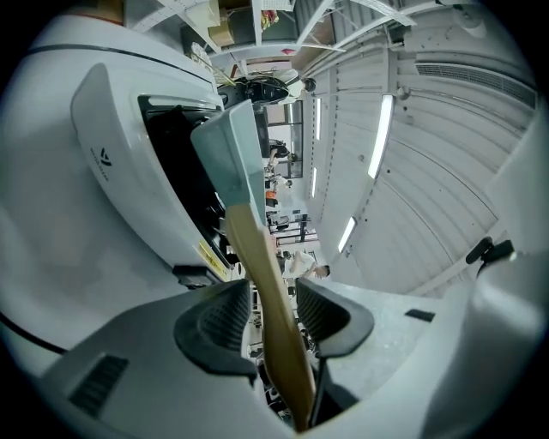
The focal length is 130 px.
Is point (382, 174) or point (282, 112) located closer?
point (382, 174)

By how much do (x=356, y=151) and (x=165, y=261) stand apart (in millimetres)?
3412

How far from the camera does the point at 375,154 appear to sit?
58.42 inches

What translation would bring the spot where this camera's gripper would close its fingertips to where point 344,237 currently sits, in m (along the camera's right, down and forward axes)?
(1.664, 0.443, 2.747)

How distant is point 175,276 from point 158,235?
8.7 cm

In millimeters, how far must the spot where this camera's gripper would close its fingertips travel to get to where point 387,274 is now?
2950

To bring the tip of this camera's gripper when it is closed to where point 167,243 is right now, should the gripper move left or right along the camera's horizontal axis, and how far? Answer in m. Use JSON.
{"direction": "left", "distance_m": 0.128}

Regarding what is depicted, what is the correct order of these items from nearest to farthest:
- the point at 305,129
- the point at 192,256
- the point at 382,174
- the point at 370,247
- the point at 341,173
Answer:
the point at 192,256, the point at 382,174, the point at 370,247, the point at 341,173, the point at 305,129

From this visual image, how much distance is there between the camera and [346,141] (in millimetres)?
2690

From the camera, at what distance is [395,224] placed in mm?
1695

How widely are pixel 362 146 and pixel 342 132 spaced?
2.942 feet

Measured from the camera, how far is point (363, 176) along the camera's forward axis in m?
2.391

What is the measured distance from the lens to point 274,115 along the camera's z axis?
416.0cm

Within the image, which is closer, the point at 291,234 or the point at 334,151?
the point at 334,151

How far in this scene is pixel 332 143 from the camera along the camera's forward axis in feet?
11.013

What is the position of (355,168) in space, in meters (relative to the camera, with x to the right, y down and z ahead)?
(1.876, -1.136, 2.607)

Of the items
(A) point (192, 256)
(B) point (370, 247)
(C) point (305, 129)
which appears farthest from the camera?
(C) point (305, 129)

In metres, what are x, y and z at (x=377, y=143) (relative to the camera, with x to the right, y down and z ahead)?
(1.437, -1.029, 1.368)

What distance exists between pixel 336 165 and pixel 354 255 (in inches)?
101.54

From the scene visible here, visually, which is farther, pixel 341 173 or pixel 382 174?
pixel 341 173

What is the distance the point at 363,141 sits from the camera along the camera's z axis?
7.005 feet

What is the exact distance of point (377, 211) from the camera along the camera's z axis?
2.087 meters

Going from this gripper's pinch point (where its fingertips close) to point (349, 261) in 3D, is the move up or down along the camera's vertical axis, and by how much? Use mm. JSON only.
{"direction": "down", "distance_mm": 1188}

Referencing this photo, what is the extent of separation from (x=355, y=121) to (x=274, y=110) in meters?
3.257

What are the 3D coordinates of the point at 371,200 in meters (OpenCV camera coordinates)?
(1.947, -0.346, 2.247)

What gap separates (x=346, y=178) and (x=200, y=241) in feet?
12.059

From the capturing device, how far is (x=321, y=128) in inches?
134.19
